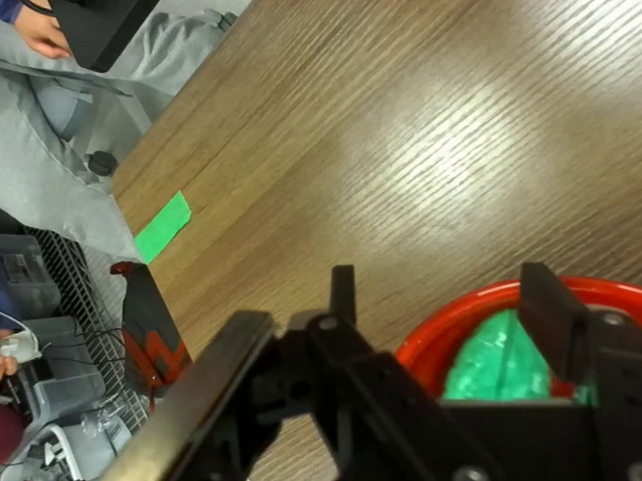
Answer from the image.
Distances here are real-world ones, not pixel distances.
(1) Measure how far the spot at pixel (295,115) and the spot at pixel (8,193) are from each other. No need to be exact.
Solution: 1.00m
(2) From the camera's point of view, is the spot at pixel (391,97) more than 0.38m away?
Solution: No
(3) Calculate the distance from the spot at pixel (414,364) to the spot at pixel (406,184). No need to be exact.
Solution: 0.10m
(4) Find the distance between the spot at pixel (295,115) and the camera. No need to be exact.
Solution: 0.30m
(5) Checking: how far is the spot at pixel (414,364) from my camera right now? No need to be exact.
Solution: 0.20m
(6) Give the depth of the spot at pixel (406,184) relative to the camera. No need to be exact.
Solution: 0.26m
